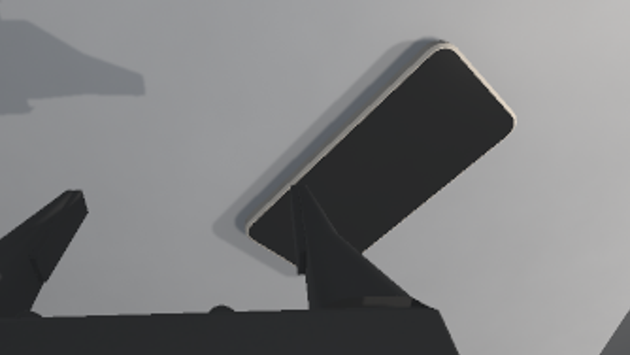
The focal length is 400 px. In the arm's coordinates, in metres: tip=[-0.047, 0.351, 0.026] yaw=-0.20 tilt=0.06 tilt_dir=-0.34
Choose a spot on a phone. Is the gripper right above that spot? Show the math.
Phone: pixel (393, 152)
Where the gripper would land: (202, 110)
Offset right in the image ≈ 0.094 m
Offset up in the image ≈ -0.024 m
Image right, in the arm's axes = (cos(yaw), sin(yaw)) = (cos(-0.20), sin(-0.20)) = (0.980, -0.199)
Image up, in the arm's axes = (-sin(yaw), cos(yaw)) = (0.199, 0.980)
Move = offset right × image right + offset up × image up = 0.094 × (0.980, -0.199) + (-0.024) × (0.199, 0.980) = (0.087, -0.042) m
Goal = tip + move = (-0.047, 0.351) + (0.087, -0.042) = (0.040, 0.309) m
Length of the move = √(0.087² + (-0.042)²) = 0.097 m
Lined up (within 0.02 m)? 0.097 ≥ 0.02, so no
